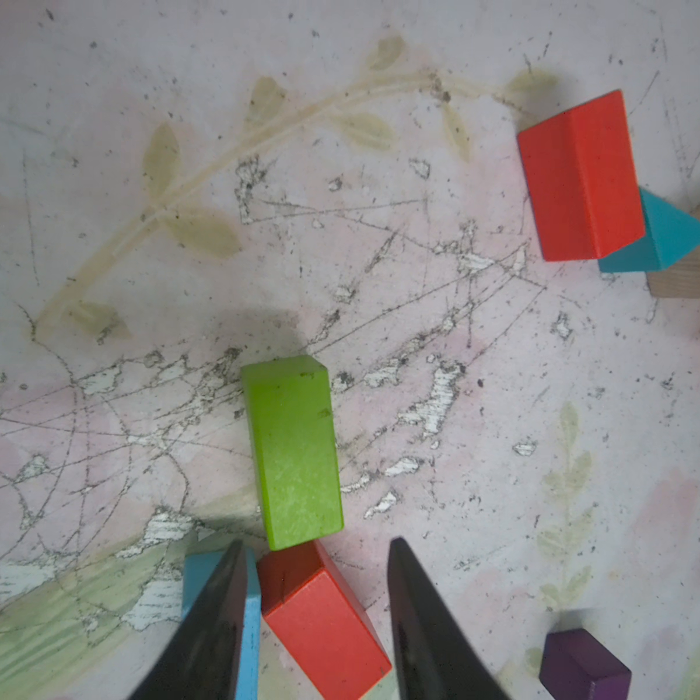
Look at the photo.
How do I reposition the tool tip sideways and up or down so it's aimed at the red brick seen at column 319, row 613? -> Jog 0 millimeters right and 70 millimeters down.
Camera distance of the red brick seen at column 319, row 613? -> The depth is 154 millimeters.
